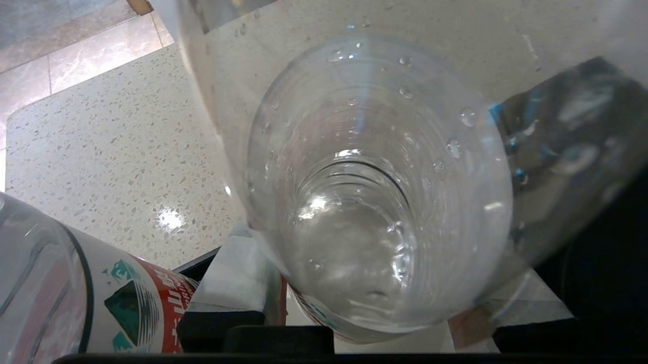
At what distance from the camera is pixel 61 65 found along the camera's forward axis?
191.8 centimetres

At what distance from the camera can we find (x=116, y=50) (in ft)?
6.203

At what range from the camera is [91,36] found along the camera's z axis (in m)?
2.010

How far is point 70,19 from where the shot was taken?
7.067 feet

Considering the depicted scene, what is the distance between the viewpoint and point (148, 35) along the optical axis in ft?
6.262
